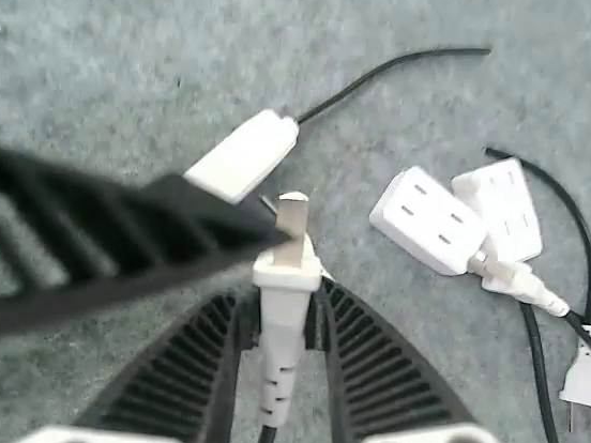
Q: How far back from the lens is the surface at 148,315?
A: approximately 19.4 cm
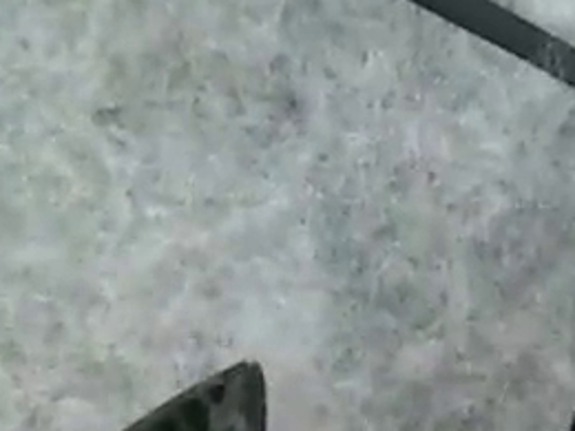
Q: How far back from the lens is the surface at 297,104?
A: approximately 14.9 cm
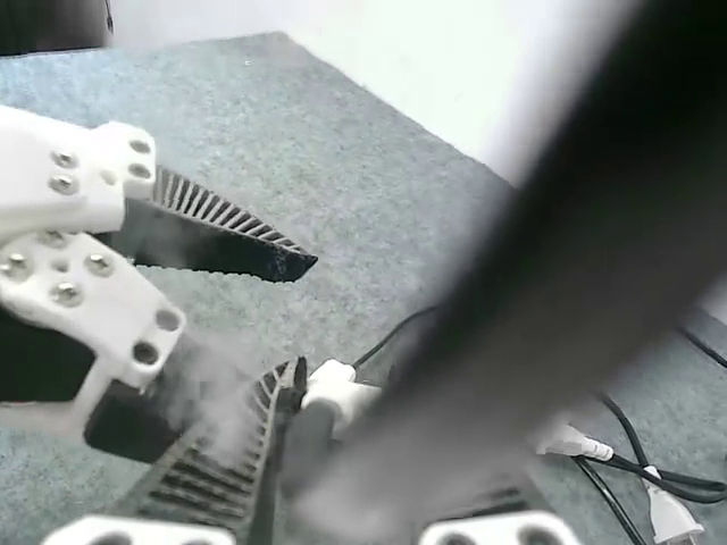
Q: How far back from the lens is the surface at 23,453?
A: approximately 23.9 cm
